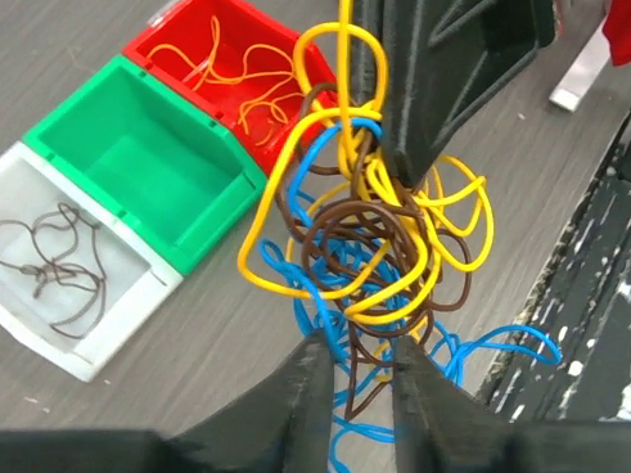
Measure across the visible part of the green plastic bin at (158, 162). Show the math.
Actual size ≈ 18.5 cm
Edge pixels: (74, 92), (232, 224)
Size in the image = √((232 - 74)² + (224 - 92)²) = 206 px
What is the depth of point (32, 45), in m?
0.61
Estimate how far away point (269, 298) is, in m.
0.53
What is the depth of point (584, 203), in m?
0.57
